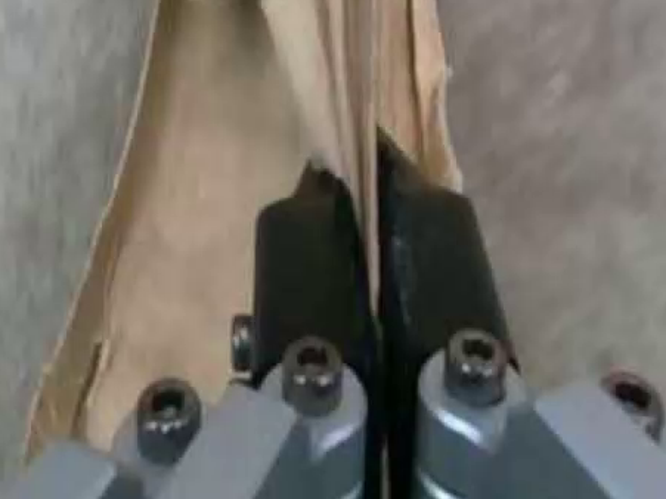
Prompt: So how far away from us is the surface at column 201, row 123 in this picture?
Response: Approximately 16.3 cm.

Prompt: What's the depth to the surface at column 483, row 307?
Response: The surface at column 483, row 307 sits about 10.6 cm away.

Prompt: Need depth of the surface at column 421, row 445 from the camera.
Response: The camera is 9.6 cm from the surface at column 421, row 445.

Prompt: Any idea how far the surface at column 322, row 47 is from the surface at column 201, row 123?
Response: approx 4.0 cm

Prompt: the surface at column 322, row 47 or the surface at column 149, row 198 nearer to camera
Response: That would be the surface at column 322, row 47.

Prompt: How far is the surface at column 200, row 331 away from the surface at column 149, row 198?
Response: Around 2.7 cm.

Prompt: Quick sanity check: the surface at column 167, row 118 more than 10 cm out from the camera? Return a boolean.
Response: true

